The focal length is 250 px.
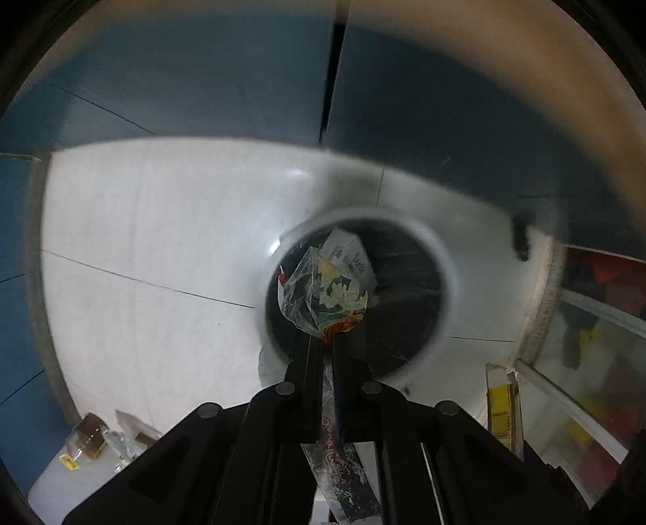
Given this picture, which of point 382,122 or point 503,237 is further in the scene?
point 503,237

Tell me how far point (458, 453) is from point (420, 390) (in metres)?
0.734

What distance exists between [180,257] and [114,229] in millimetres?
265

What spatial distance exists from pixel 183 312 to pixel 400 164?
0.646 metres

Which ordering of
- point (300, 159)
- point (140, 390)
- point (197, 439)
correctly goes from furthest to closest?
point (140, 390), point (300, 159), point (197, 439)

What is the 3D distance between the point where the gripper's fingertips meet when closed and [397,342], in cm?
28.7

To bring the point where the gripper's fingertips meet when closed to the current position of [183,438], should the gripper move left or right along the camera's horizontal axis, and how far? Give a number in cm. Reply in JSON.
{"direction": "left", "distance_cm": 4.0}

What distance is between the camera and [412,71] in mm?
142

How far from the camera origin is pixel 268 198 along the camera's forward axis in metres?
0.537

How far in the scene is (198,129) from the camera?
42.2 cm

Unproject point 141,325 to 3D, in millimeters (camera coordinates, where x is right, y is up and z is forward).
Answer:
(-551, -152, 588)

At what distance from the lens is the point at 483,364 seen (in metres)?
0.670

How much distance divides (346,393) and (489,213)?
2.268ft

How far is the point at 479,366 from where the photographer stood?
0.670 metres

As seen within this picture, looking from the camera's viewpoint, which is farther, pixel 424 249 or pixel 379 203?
pixel 379 203

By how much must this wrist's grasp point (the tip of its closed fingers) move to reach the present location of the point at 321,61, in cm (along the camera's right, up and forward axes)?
(-0.2, 22.5, 3.0)

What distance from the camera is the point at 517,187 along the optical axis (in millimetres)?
313

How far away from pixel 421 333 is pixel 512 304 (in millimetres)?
532

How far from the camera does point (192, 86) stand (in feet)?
0.715

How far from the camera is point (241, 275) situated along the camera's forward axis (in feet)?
1.875

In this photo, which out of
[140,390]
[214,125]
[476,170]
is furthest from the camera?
[140,390]

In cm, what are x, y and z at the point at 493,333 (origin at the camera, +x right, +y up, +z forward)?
(54.3, -18.6, 64.6)

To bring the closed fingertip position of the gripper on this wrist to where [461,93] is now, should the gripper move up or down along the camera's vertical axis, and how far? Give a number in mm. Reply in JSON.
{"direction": "up", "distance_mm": 191}

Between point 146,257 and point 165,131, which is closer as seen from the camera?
point 165,131

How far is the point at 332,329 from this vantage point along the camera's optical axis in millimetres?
119

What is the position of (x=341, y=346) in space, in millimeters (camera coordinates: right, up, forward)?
(8, -32, 107)

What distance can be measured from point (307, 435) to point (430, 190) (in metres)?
0.604
